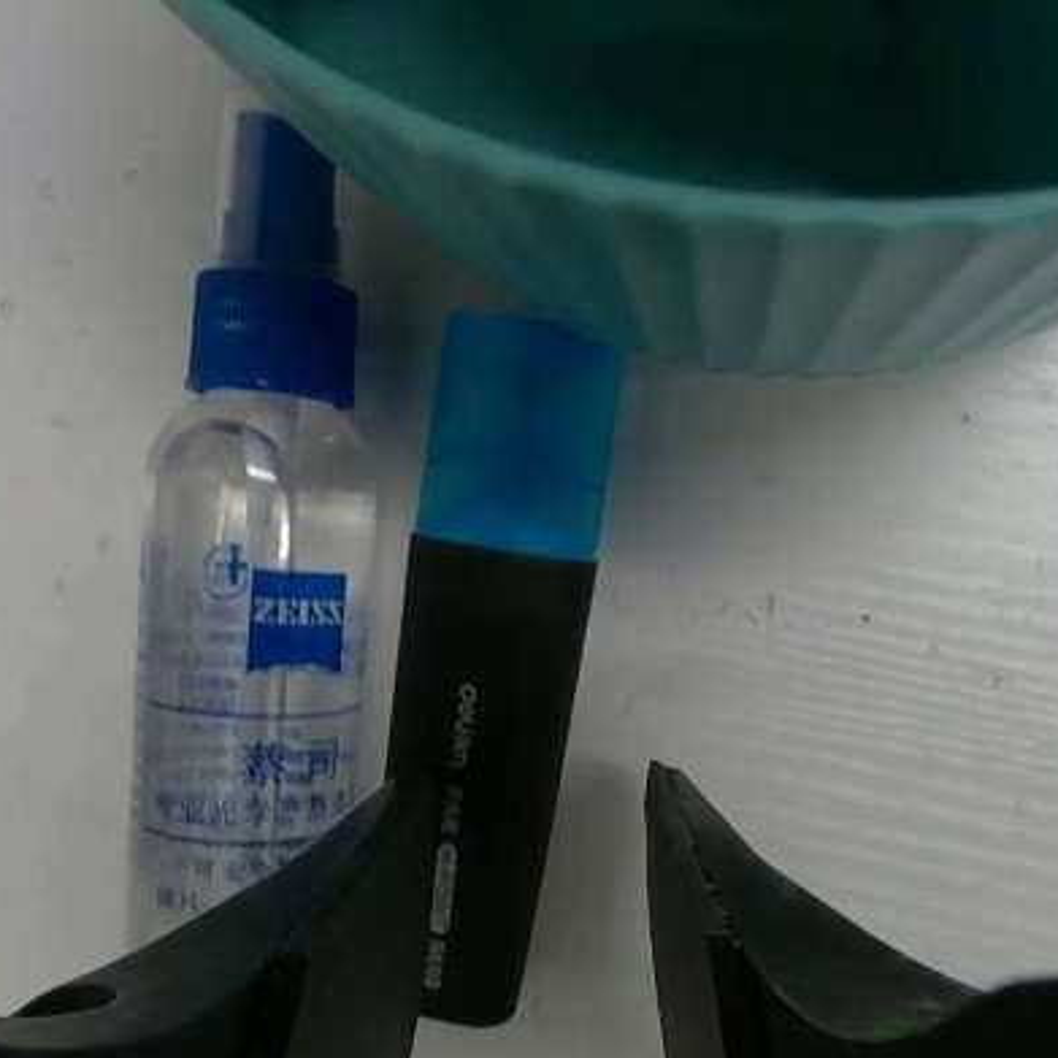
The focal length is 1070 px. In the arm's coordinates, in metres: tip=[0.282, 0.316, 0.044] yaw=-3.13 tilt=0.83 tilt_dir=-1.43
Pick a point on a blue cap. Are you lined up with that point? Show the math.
Blue cap: pixel (518, 447)
Going straight down, the gripper lands at: (545, 788)
Gap right in the image: about -0.001 m
Gap up in the image: about 0.048 m
Image right, in the arm's axes = (cos(yaw), sin(yaw)) = (cos(-3.13), sin(-3.13)) = (-1.000, -0.012)
Image up, in the arm's axes = (-sin(yaw), cos(yaw)) = (0.012, -1.000)
Move = gap right * image right + gap up * image up = -0.001 * (-1.000, -0.012) + 0.048 * (0.012, -1.000) = (0.002, -0.048) m
New position = tip + move = (0.282, 0.316) + (0.002, -0.048) = (0.284, 0.268) m
Distance to move = sqrt(0.002^2 + (-0.048)^2) = 0.048 m
Lined up (within 0.02 m)? 0.048 >= 0.02, so no
